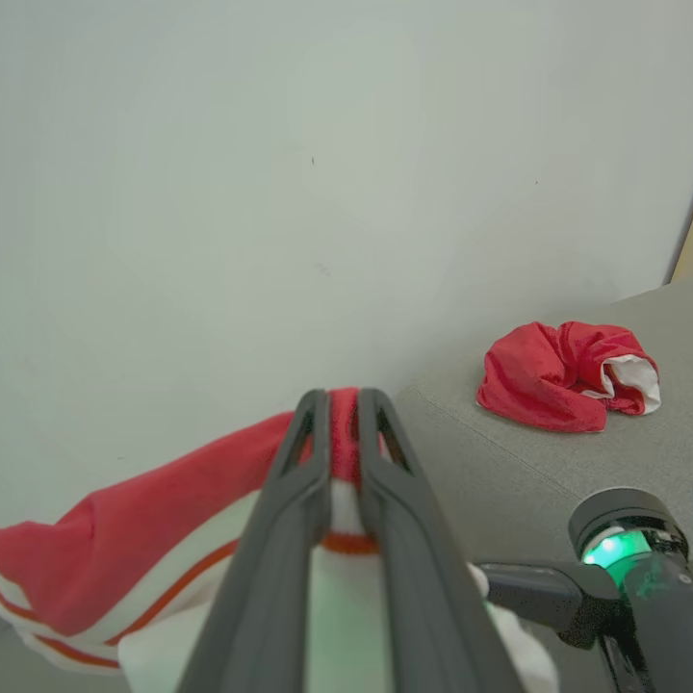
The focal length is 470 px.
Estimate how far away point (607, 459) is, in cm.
49.7
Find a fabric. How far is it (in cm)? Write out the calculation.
Location: (575, 372)
Edges: (568, 322), (568, 431)
Size in pixels = 431 - 322 = 109 px
True size ≈ 13.1 cm
Distance from the camera = focal length × true size / size in pixels = 470 × 13.1 / 109 = 56.5 cm
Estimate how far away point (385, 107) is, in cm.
71.2
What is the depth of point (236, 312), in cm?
70.6
